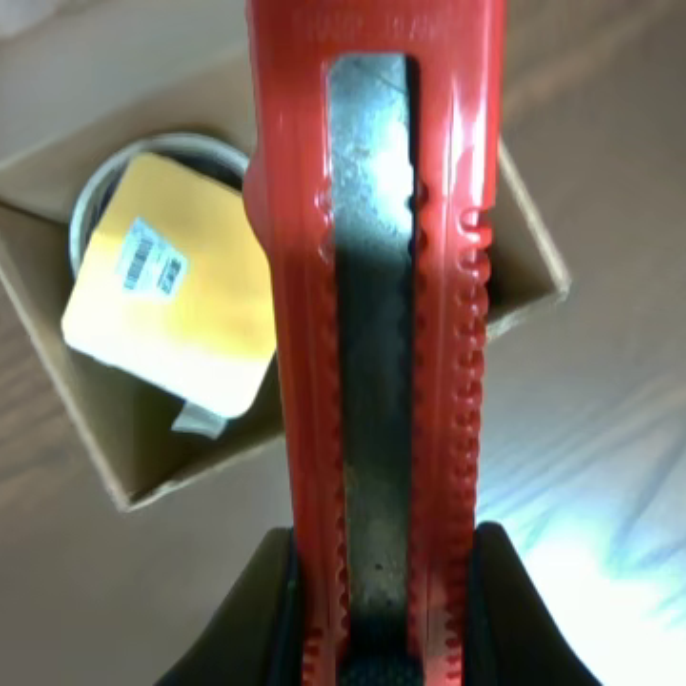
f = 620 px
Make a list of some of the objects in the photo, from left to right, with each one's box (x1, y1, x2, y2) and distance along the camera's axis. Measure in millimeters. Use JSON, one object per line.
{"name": "yellow sticky note pad", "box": [61, 154, 276, 417], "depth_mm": 228}
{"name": "tape roll", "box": [69, 131, 250, 274], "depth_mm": 252}

